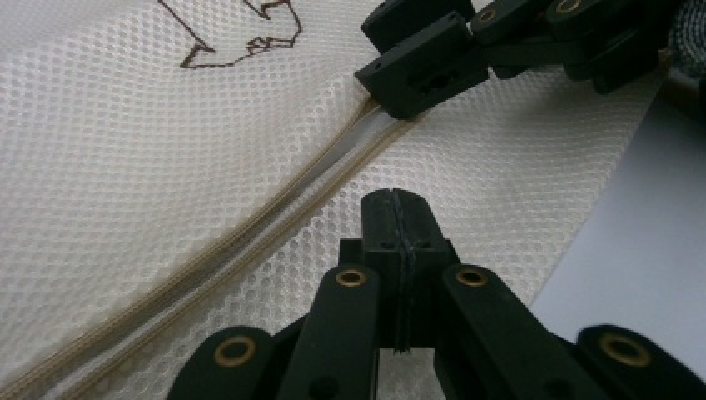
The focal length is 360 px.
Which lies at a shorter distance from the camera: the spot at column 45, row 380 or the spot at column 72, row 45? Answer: The spot at column 45, row 380
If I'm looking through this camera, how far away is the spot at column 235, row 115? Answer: Roughly 5.3 in
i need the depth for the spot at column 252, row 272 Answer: Roughly 4.1 in
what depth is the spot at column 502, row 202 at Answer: Roughly 4.8 in
